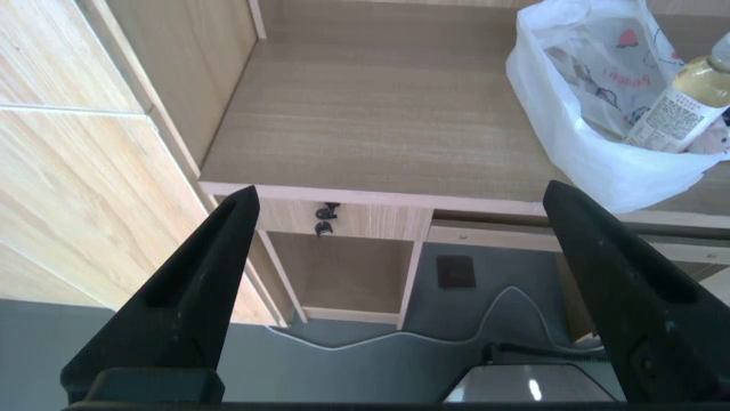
Give an estimate of the distance between the surface at (486, 288) and the counter at pixel (378, 103).
[1] 18.0 inches
[2] 28.4 inches
[3] 44.7 inches

[2] 28.4 inches

Can you tell how much farther the camera is from the surface at (486, 288) than from the surface at (500, 106)?
[1] 11.7 inches
[2] 6.6 inches
[3] 20.8 inches

[3] 20.8 inches

Quick one: depth of the counter at pixel (378, 103)?
[1] 14.5 inches
[2] 21.1 inches
[3] 30.6 inches

[2] 21.1 inches

